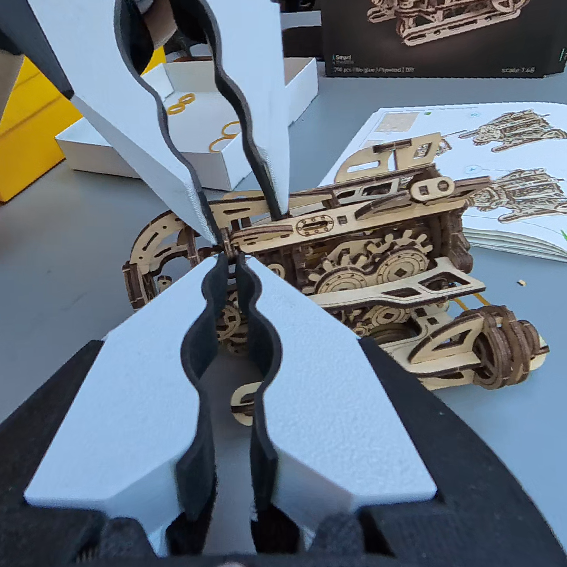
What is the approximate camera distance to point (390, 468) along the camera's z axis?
70mm

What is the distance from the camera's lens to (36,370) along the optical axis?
0.735 feet

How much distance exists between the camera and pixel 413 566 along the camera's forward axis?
53 mm

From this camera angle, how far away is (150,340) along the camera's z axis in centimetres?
9.2

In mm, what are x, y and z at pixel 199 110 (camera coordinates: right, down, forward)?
(-91, -179, 439)

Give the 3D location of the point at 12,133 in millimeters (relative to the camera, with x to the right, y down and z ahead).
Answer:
(-240, -132, 354)

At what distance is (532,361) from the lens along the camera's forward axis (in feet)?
0.525

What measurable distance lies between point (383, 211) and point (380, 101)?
27.6cm

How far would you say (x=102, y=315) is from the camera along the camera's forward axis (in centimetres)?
24.8

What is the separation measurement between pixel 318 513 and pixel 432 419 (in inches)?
1.06

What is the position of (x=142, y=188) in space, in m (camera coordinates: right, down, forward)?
(-0.121, -0.079, 0.348)

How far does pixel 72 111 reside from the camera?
1.329ft

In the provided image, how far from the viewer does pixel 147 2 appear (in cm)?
16.6

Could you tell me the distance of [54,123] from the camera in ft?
1.281
